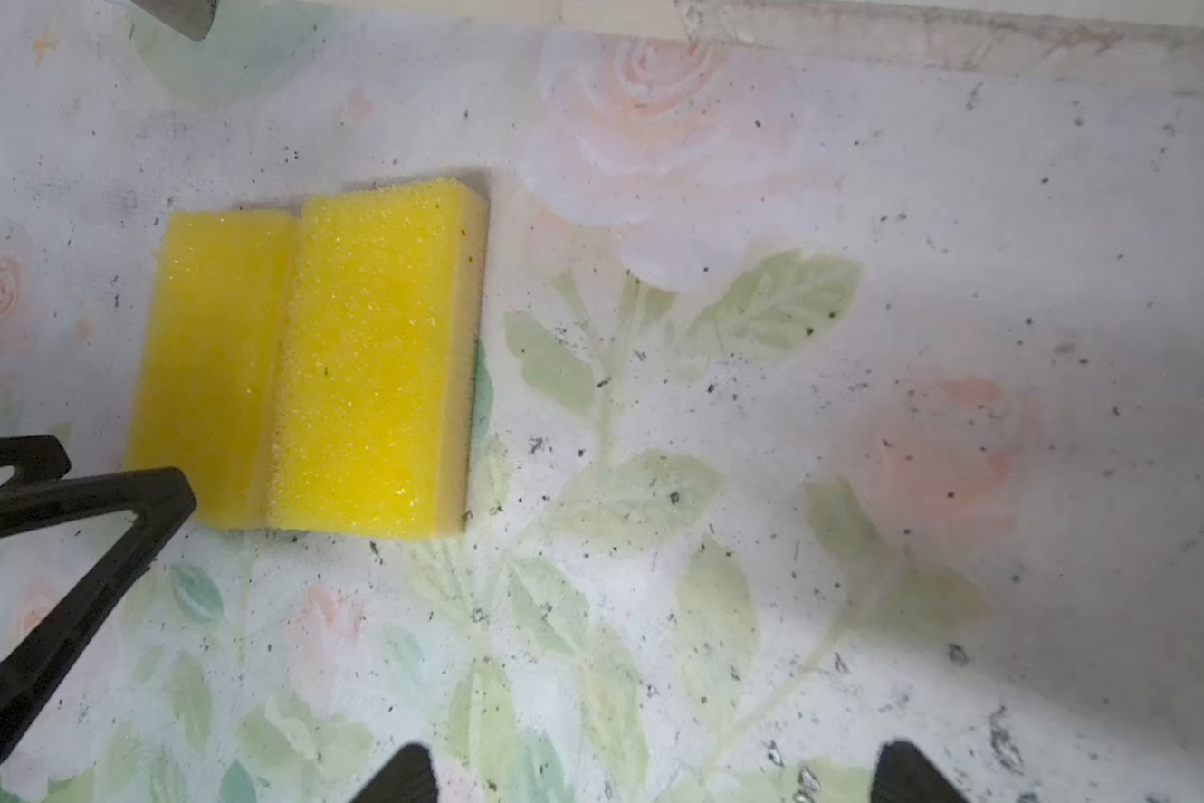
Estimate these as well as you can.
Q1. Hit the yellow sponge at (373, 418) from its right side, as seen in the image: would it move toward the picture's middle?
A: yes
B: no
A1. B

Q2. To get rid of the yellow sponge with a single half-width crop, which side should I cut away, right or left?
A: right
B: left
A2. B

